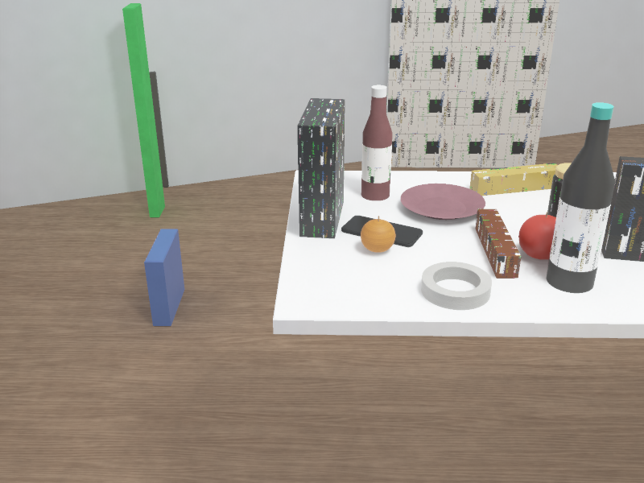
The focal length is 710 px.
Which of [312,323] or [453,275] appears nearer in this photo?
[312,323]

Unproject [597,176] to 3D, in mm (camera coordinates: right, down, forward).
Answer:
(412, -97, 1056)

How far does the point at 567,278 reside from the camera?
1.137m

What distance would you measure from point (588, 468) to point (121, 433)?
4.542ft

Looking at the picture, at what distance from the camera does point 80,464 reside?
204.7cm

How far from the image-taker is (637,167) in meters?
1.160

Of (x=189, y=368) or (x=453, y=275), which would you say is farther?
(x=189, y=368)

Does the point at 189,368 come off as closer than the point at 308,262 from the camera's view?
No

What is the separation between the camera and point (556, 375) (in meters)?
2.399

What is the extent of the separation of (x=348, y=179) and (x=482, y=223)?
0.377 metres

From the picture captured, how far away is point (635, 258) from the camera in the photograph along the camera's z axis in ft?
4.051

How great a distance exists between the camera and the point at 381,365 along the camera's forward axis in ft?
8.033

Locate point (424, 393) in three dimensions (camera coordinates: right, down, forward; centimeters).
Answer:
(33.7, 49.9, 232.1)

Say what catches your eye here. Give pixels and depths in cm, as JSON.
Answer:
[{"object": "plate", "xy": [442, 200], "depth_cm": 145.4}, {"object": "bottle", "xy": [583, 209], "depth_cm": 107.8}]

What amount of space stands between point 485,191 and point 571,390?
45.14 inches

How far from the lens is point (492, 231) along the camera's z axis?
1246 millimetres

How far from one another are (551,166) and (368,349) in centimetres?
120.0

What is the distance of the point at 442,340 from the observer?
2.576 m
